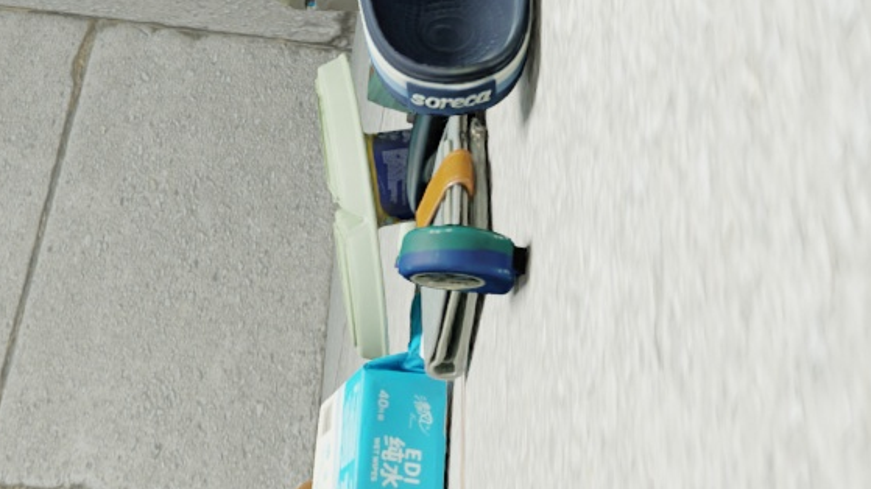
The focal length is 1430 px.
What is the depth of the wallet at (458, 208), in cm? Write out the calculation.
Opposite edges: (463, 116), (449, 382)
True size: about 15.3 cm
Size in the image = sqrt((463 - 449)^2 + (382 - 116)^2) = 266 px
Distance from the camera = focal length * true size / size in the image = 1430 * 15.3 / 266 = 82.3 cm
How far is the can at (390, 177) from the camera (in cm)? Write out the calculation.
Opposite edges: (387, 131), (399, 222)
True size: about 6.9 cm
Size in the image = sqrt((399 - 387)^2 + (222 - 131)^2) = 92 px
Distance from the camera = focal length * true size / size in the image = 1430 * 6.9 / 92 = 107.2 cm
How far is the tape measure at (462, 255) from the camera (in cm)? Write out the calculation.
Opposite edges: (399, 250), (527, 266)
True size: about 5.9 cm
Size in the image = sqrt((527 - 399)^2 + (266 - 250)^2) = 129 px
Distance from the camera = focal length * true size / size in the image = 1430 * 5.9 / 129 = 65.4 cm
